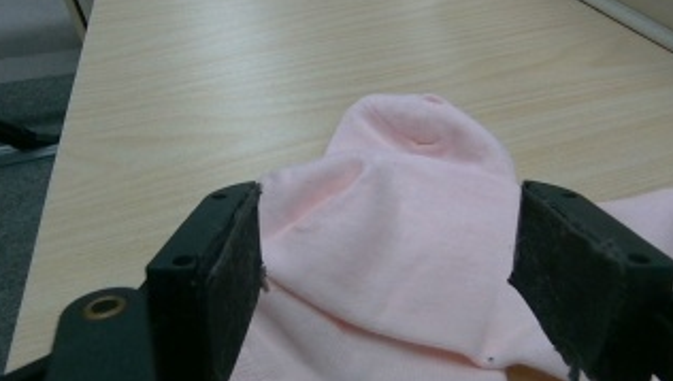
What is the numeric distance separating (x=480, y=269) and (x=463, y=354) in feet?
0.11

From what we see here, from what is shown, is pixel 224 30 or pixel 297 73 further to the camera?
pixel 224 30

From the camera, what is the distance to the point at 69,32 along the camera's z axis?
56.43 inches

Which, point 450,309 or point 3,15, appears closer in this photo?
point 450,309

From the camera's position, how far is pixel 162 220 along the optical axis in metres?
0.18

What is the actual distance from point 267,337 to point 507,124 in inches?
5.90

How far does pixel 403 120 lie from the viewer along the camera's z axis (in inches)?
8.44

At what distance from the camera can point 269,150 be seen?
0.693ft

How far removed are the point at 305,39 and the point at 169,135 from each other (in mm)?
116

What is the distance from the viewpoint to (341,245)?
0.538 ft

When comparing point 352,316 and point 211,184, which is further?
point 211,184

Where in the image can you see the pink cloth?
(414, 245)

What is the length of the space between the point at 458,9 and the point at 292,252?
241 mm

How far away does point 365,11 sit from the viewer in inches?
12.64

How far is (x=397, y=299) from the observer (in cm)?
14.8

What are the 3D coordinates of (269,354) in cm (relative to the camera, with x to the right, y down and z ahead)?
(-1.9, 4.7, 13.5)

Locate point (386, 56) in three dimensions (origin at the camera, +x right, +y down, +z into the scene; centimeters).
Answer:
(3.0, -8.0, 27.3)

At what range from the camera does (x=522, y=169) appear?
19.4 centimetres
